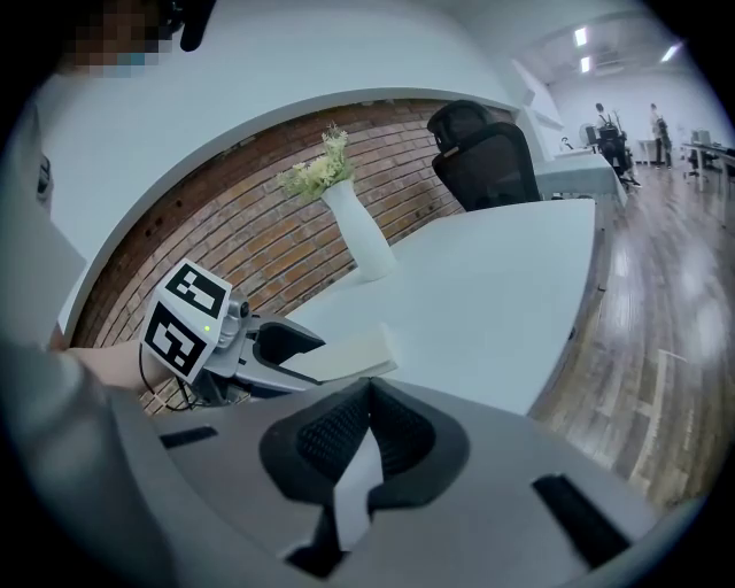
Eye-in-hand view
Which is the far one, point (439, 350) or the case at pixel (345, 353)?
case at pixel (345, 353)
